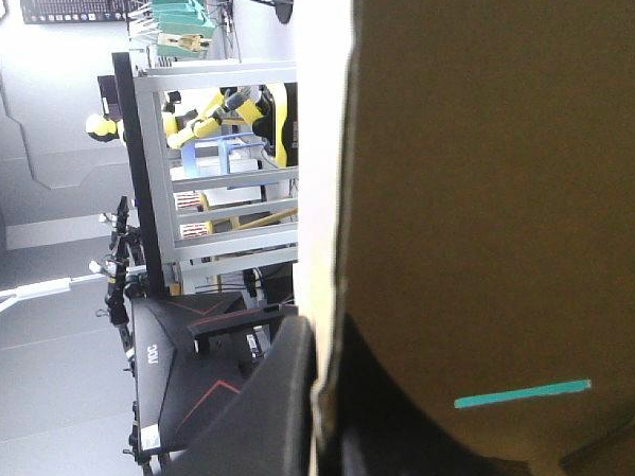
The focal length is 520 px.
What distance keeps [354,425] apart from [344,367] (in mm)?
17

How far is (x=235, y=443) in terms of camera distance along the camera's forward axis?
0.232 ft

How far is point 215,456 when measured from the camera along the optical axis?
0.222 feet

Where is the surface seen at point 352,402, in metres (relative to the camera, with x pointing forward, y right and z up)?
(0.082, 0.005, -0.025)

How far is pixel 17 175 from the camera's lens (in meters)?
4.846

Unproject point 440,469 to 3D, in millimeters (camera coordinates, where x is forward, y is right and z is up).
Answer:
(64, 14, -27)

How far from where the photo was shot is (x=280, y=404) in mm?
81

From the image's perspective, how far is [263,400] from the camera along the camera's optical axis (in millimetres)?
82

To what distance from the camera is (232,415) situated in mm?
79

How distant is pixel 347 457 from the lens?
0.068 meters

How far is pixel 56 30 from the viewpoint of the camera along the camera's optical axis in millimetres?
4567

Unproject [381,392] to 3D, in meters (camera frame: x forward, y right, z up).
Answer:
(0.084, 0.010, -0.024)

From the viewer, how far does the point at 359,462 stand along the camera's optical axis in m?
0.066

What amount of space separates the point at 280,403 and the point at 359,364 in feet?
0.058
